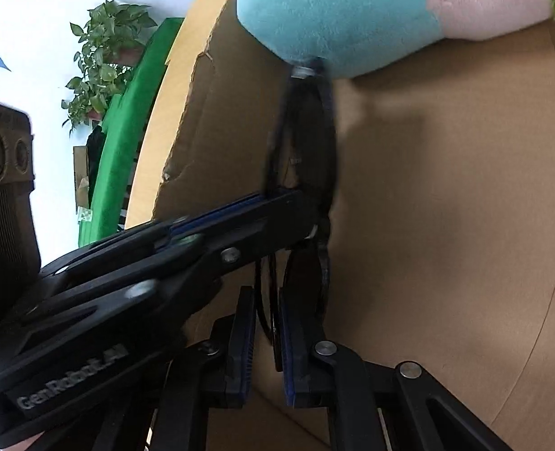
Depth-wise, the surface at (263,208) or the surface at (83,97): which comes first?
The surface at (263,208)

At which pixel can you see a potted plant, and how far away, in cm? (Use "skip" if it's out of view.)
(105,52), 72 cm

